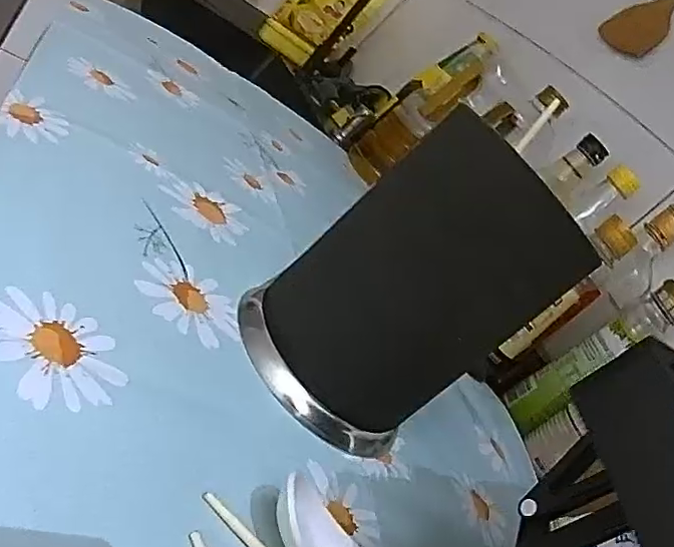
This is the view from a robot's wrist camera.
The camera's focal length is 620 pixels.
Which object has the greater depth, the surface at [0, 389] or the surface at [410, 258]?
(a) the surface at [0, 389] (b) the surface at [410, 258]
b
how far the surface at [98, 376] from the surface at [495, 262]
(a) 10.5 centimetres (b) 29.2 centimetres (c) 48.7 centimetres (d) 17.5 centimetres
d
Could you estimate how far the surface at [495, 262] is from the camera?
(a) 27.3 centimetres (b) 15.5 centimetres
a
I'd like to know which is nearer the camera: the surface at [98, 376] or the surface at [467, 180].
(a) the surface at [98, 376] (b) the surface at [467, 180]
a
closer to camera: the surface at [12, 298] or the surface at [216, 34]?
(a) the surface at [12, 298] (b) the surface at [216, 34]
a
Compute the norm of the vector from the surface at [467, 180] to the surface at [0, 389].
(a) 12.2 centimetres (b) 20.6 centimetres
b
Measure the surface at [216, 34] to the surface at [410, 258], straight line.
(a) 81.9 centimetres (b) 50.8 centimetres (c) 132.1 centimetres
a
